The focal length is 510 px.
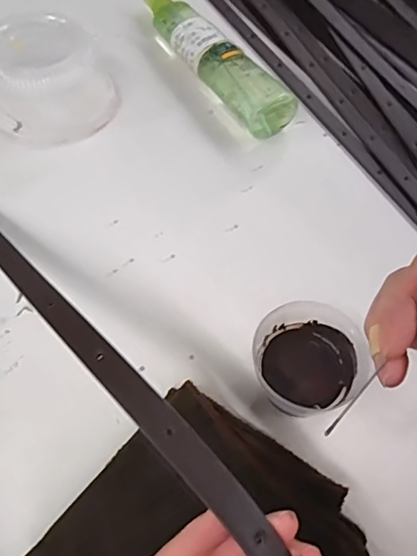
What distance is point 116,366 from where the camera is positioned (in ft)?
0.760

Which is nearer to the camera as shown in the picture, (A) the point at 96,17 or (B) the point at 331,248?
(B) the point at 331,248

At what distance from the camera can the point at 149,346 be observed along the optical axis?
1.099 ft

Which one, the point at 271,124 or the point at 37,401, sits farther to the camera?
the point at 271,124

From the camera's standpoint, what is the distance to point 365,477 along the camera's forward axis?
29.3 cm

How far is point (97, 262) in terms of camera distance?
36.9 cm

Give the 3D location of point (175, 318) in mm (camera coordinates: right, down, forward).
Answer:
(-22, 28, 349)

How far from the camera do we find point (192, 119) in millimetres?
457

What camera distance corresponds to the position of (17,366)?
0.332m

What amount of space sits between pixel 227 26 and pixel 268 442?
1.403 feet

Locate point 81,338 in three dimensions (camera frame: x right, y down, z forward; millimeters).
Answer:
(-61, 29, 248)

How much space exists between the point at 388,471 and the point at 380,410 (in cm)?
3.6

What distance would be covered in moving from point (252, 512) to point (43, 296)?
15.5 cm

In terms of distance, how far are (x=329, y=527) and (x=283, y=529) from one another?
0.225 ft

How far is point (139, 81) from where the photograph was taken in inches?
19.04

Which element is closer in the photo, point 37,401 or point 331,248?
point 37,401

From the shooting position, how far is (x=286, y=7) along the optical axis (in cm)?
52.9

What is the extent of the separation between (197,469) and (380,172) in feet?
1.025

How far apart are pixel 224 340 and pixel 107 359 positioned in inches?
4.70

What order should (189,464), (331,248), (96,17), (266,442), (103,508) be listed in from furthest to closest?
(96,17) > (331,248) > (266,442) > (103,508) > (189,464)

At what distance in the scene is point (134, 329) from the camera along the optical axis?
34.1 cm

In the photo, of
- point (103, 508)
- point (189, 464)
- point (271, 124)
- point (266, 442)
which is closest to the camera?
point (189, 464)

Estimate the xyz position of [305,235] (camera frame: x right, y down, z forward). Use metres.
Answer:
(0.075, -0.032, 0.386)
